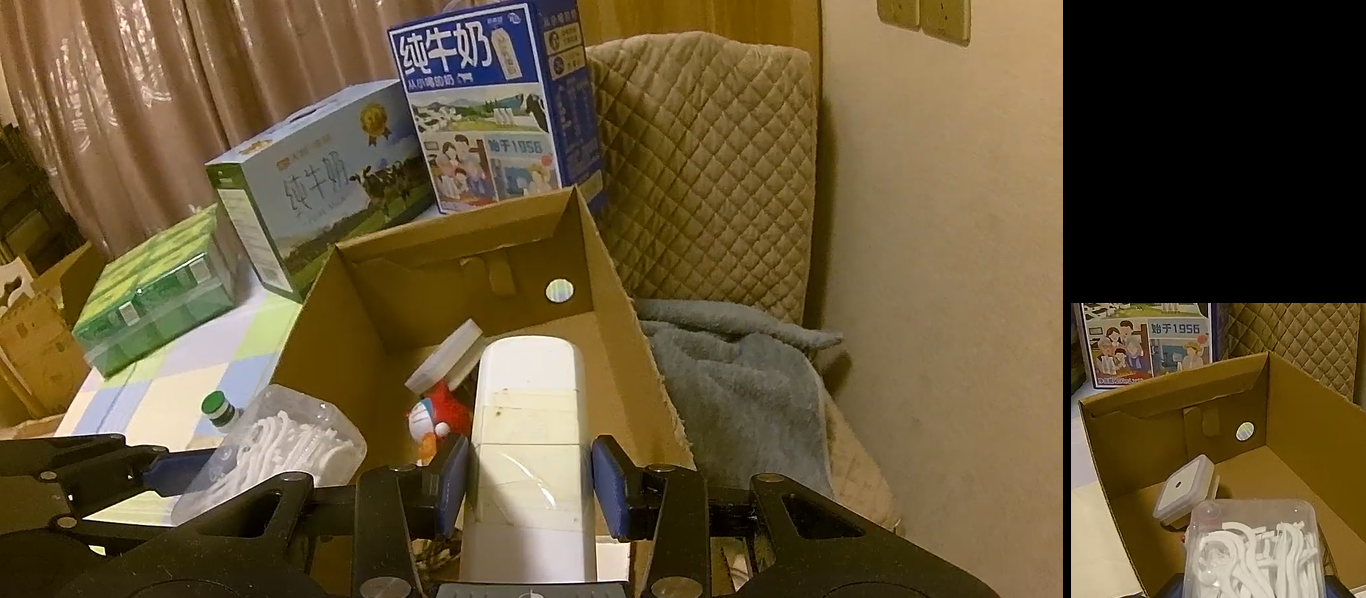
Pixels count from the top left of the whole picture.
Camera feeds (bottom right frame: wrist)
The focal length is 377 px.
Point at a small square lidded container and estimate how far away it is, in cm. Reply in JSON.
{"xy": [1184, 493], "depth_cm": 34.6}
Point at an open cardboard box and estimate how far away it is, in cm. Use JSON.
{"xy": [1307, 413], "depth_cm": 37.8}
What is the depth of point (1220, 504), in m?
0.17
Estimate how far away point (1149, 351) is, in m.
0.54
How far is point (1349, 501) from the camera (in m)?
0.37
